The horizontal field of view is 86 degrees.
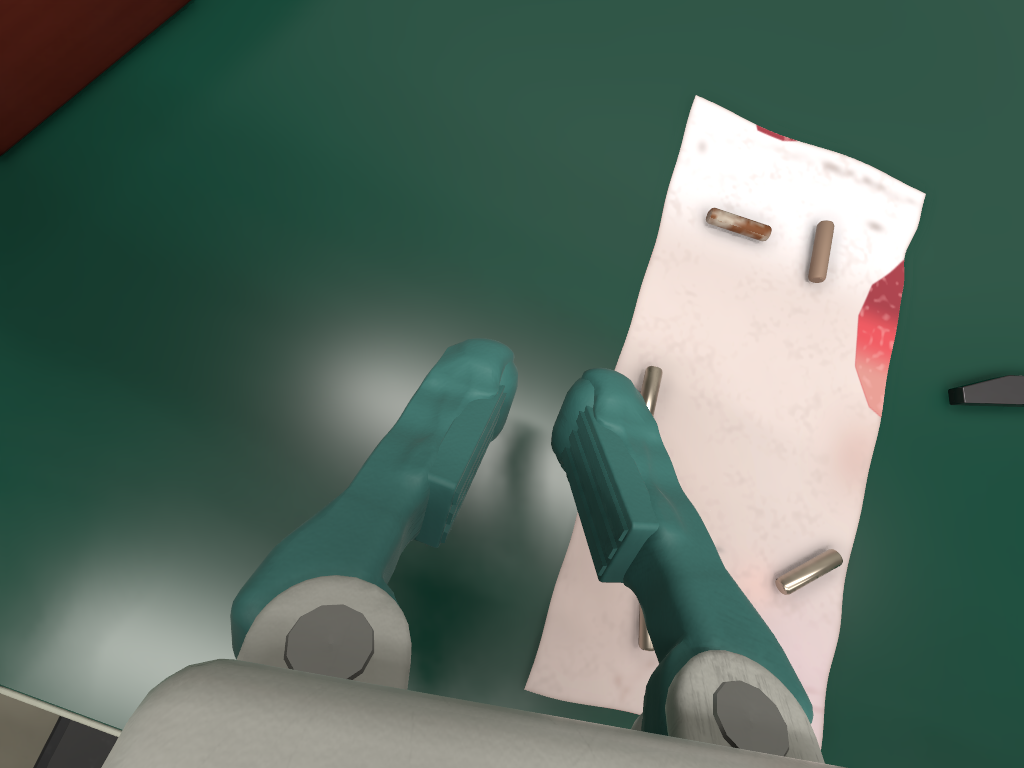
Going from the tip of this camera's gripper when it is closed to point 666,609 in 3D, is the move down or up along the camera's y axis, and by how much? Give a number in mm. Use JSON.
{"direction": "down", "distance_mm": 32}

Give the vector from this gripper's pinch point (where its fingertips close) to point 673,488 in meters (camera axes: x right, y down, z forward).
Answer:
(0.024, 0.016, -0.023)

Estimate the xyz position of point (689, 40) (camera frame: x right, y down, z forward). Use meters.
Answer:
(0.071, -0.138, 0.223)

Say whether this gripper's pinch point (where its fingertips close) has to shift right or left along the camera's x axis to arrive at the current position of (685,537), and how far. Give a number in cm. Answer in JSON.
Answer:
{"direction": "right", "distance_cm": 2.3}

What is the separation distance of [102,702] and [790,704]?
18.7 centimetres

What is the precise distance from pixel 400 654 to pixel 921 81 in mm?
297

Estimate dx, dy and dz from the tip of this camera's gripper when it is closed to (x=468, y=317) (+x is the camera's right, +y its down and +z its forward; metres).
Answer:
(-0.020, -0.026, 0.070)

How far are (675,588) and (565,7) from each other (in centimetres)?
22.5

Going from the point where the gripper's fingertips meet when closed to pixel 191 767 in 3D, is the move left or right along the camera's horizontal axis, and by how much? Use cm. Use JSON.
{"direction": "left", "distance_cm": 2.7}

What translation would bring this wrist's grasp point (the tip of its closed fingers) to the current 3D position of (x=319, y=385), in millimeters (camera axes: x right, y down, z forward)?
(-69, -2, 61)

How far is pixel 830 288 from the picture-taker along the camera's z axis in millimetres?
211

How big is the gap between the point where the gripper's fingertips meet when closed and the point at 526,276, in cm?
8.6

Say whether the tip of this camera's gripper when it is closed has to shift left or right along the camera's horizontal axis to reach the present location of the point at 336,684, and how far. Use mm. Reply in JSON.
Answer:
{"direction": "left", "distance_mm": 20}

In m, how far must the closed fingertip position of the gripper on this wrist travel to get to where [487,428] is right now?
0.03

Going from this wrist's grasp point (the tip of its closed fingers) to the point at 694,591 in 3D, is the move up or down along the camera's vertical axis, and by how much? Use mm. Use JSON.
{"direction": "down", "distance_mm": 28}

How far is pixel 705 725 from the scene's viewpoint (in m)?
0.06

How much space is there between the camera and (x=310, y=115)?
0.653 ft

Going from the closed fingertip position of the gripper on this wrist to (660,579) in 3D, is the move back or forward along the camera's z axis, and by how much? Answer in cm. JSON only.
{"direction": "back", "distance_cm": 3.6}

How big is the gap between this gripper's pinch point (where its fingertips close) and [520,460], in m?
0.07

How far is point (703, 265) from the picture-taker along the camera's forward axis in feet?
0.68
